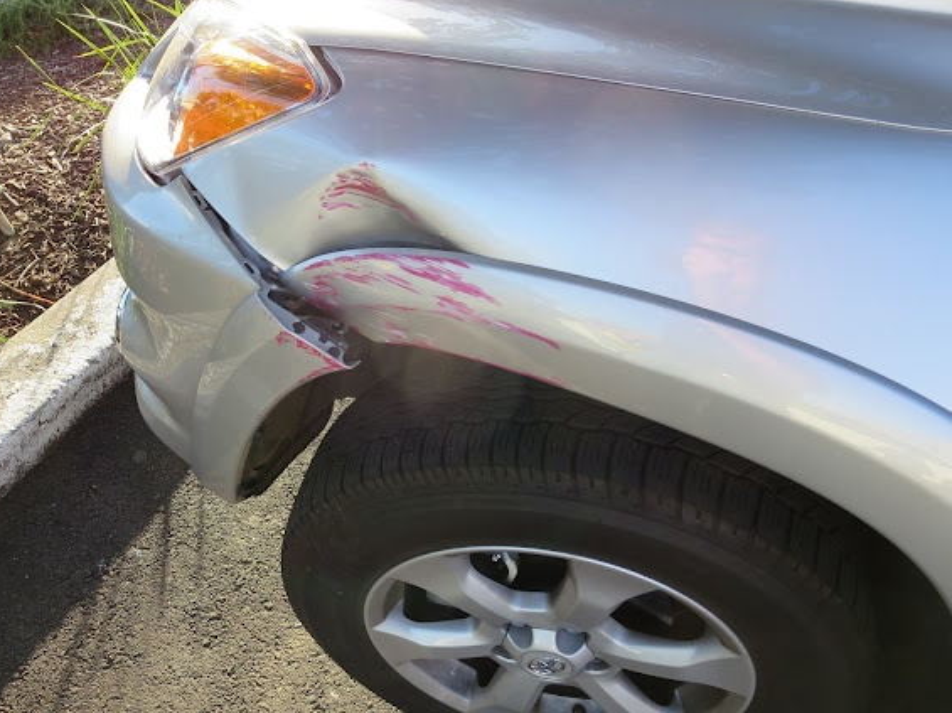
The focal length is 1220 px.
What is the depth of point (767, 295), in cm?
123.4
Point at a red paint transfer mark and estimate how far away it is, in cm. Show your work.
Position in the image: (413, 270)
Edge pixels: (309, 267), (558, 344)
Size in the image = √((558 - 309)² + (344 - 267)²) = 261 px
Actual size ≈ 29.0 cm
Distance from the camera = focal length · actual size / size in the image = 1220 · 29.0 / 261 = 135.6 cm
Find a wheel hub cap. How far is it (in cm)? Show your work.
Position in the image: (546, 651)
Edge pixels: (502, 643), (593, 659)
Size in the image = √((593 - 502)² + (659 - 643)²) = 92 px
Actual size ≈ 12.2 cm
Distance from the camera = focal length · actual size / size in the image = 1220 · 12.2 / 92 = 161.8 cm
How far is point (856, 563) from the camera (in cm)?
141.0
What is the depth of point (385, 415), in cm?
155.9
